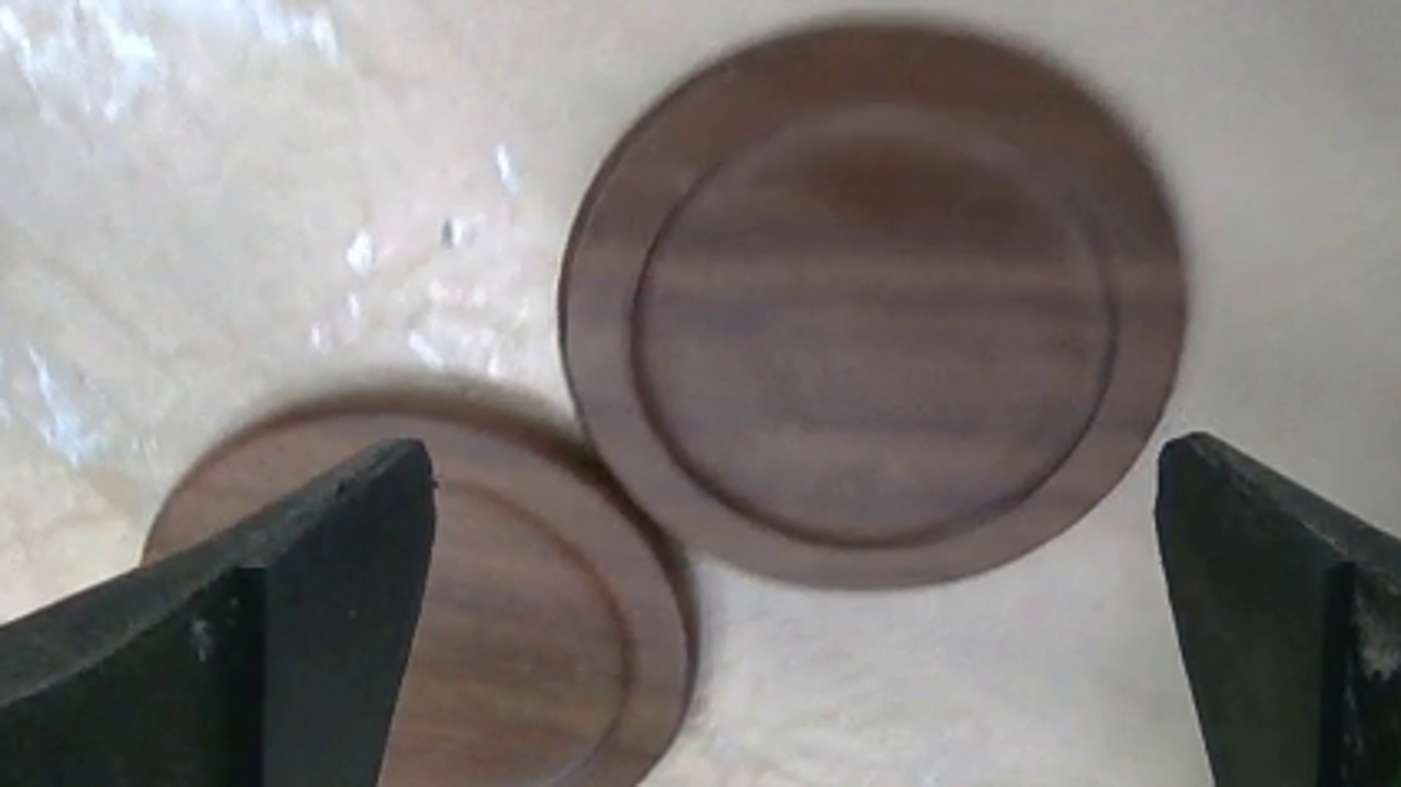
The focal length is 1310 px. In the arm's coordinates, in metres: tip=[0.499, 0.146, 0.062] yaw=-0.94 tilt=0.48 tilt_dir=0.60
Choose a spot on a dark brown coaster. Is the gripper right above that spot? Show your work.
Dark brown coaster: at (871, 287)
Going straight down, the gripper lands at: (789, 312)
Error right in the image ≈ 0.012 m
Error up in the image ≈ 0.005 m
Image right, in the arm's axes = (cos(yaw), sin(yaw)) = (cos(-0.94), sin(-0.94)) = (0.590, -0.808)
Image up, in the arm's axes = (-sin(yaw), cos(yaw)) = (0.808, 0.590)
Move = error right × image right + error up × image up = 0.012 × (0.590, -0.808) + 0.005 × (0.808, 0.590) = (0.011, -0.007) m
Target = tip + move = (0.499, 0.146) + (0.011, -0.007) = (0.510, 0.139) m
Length of the move = √(0.011² + (-0.007)²) = 0.013 m
Lined up (within 0.02 m)? 0.013 < 0.02, so yes
